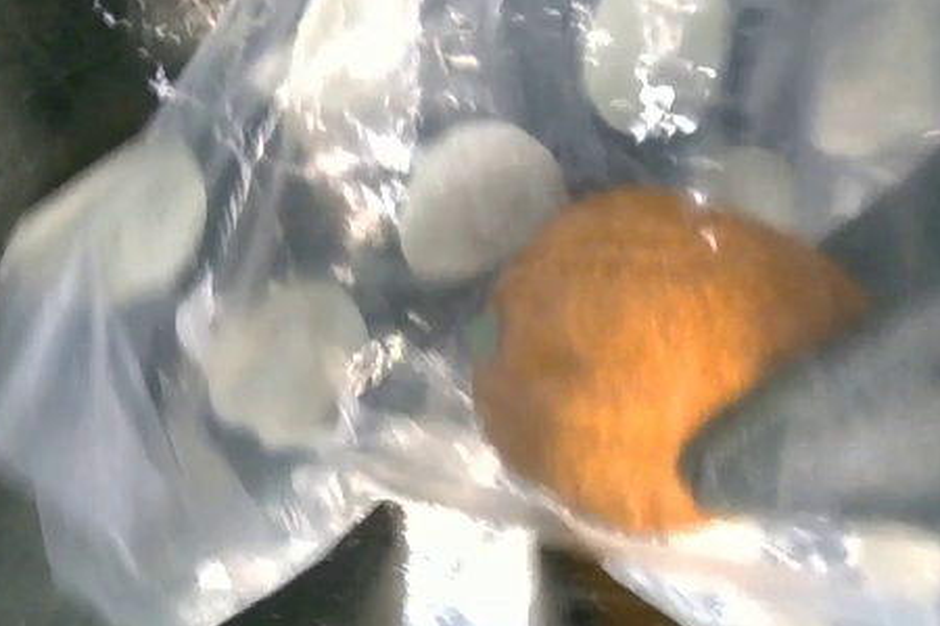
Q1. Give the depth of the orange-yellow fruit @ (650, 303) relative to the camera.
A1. ~11.4 centimetres

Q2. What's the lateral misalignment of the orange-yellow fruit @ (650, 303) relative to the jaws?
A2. right by 2.6 centimetres

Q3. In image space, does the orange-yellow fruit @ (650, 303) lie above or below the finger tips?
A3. above

